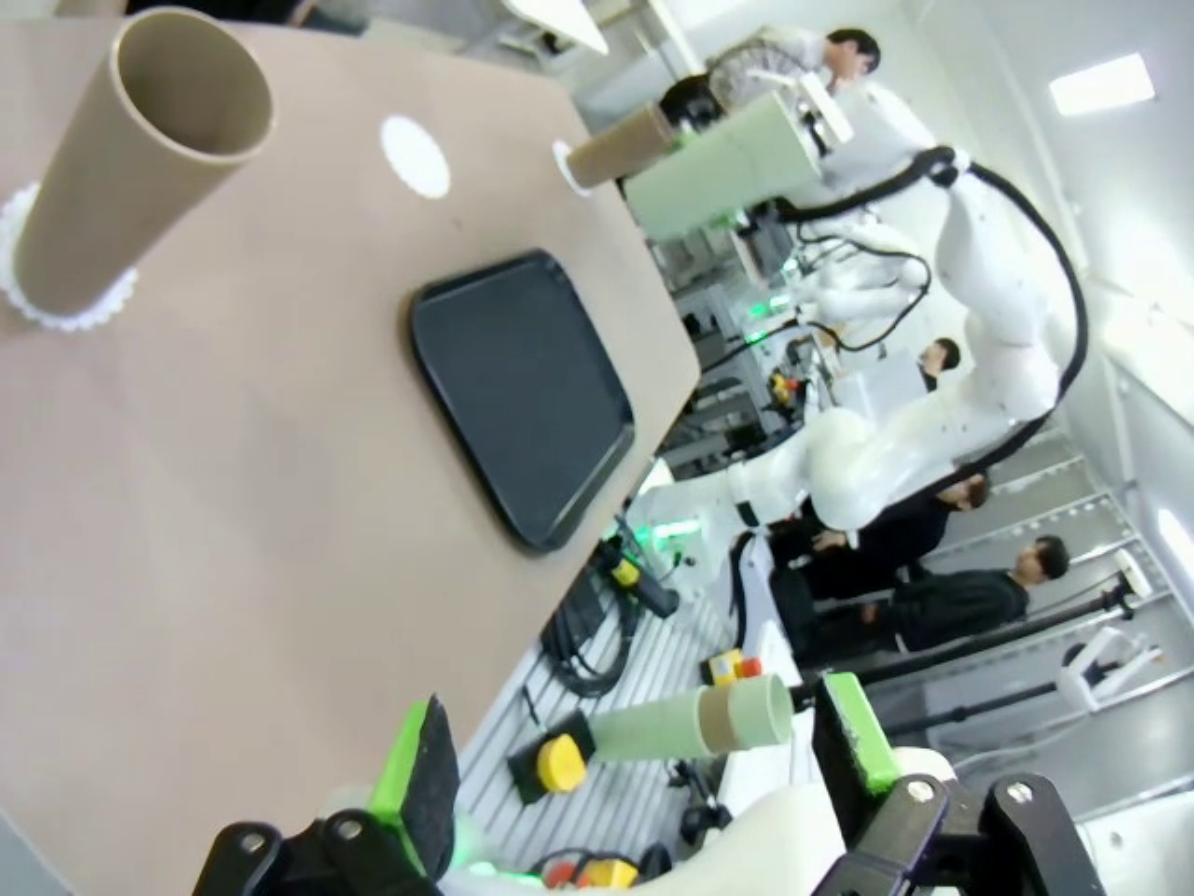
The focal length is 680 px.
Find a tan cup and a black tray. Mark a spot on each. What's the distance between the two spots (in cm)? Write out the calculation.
Tan cup: pixel (176, 111), depth ≈ 25.5 cm
Black tray: pixel (519, 374), depth ≈ 67.1 cm
Gap in the image plane ≈ 15.3 cm
Depth gap = 67.1 − 25.5 = 41.6 cm
Total distance = √(gap in the image plane² + depth gap²) = √(15.3² + 41.6²) = 44.3 cm
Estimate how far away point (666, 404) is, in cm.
100.4
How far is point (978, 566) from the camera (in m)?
3.896
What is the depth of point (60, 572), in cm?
25.0
